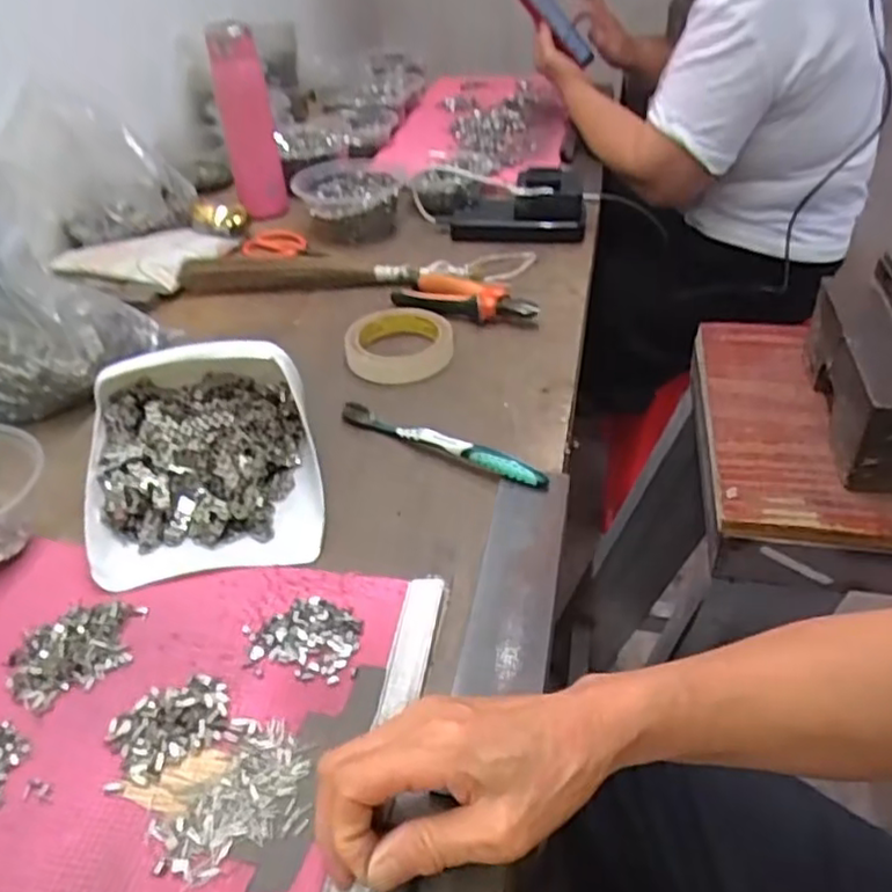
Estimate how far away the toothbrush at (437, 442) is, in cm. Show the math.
Edges: (343, 409), (549, 481)
Actual size parallel to the image plane ~ 16.7 cm
Size in pixels = sqrt((549 - 343)**2 + (481 - 409)**2) = 218 px
Focal length ~ 760 px
Distance = focal length * actual size / size in pixels = 760 * 16.7 / 218 = 58.2 cm
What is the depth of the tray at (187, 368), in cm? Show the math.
Edges: (203, 341), (203, 572)
Actual size parallel to the image plane ~ 16.2 cm
Size in pixels = 572 - 341 = 231 px
Distance = focal length * actual size / size in pixels = 760 * 16.2 / 231 = 53.3 cm
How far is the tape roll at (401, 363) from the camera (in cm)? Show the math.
Edges: (343, 346), (454, 346)
Actual size parallel to the image plane ~ 10.2 cm
Size in pixels = 454 - 343 = 111 px
Distance = focal length * actual size / size in pixels = 760 * 10.2 / 111 = 69.8 cm
